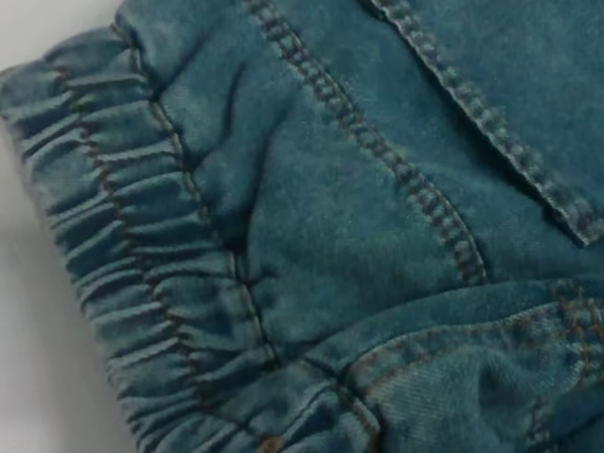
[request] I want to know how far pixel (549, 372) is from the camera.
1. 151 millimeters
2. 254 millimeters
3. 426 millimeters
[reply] 2
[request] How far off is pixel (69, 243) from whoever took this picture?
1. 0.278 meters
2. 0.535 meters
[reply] 1
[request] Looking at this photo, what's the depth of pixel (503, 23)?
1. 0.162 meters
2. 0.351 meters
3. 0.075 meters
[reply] 2
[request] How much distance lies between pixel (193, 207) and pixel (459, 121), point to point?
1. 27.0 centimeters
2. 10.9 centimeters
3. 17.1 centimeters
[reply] 2
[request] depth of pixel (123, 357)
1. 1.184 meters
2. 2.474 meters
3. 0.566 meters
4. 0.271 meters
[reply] 4
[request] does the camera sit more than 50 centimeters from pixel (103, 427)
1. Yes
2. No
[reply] 2
